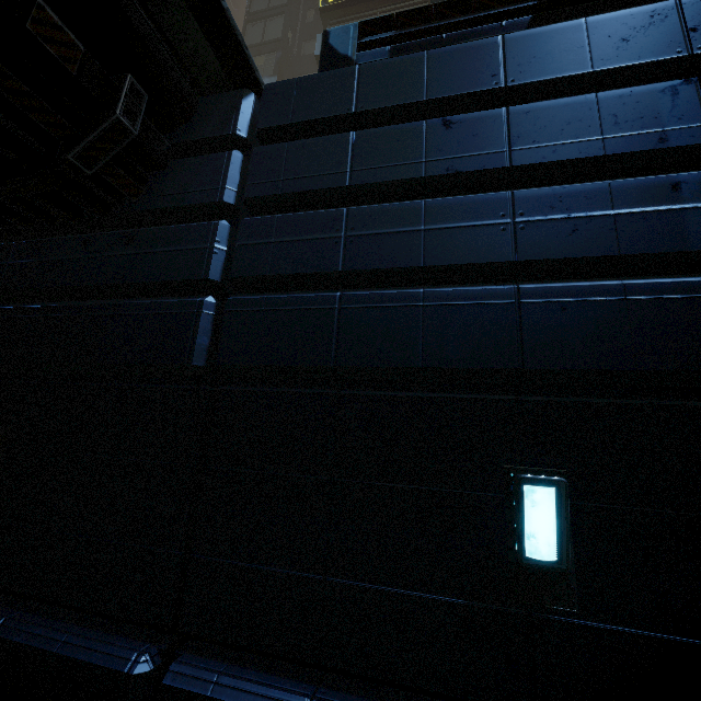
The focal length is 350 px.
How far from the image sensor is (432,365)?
9.36 ft

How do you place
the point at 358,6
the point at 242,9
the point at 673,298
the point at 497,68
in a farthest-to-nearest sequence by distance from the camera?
the point at 242,9 → the point at 358,6 → the point at 497,68 → the point at 673,298

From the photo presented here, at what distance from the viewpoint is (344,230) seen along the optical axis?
11.2 ft

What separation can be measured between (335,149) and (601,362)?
126 inches

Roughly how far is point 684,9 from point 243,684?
6791mm

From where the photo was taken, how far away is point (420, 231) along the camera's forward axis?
3.21 m

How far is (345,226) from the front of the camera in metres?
3.42

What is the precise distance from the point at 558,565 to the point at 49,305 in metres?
5.65

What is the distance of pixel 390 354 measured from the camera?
2961 mm

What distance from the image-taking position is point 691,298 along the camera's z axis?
2.53 meters

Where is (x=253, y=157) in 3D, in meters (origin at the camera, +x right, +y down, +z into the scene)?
(-1.10, -2.19, 3.97)

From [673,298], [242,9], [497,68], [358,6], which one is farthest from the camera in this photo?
[242,9]

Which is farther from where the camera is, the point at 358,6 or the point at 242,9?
the point at 242,9

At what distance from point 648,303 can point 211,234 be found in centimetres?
401

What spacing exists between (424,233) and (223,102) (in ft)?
10.6

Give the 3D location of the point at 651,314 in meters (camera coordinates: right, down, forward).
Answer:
(2.20, -0.26, 2.57)

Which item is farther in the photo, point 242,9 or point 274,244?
point 242,9

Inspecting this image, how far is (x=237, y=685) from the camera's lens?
2.62m

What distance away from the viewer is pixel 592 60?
326cm

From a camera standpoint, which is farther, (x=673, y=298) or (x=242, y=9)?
(x=242, y=9)

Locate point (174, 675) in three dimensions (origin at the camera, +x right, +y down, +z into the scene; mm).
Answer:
(-1366, 2523, 2723)

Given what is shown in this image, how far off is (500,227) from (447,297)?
78 centimetres

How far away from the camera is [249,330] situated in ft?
11.0
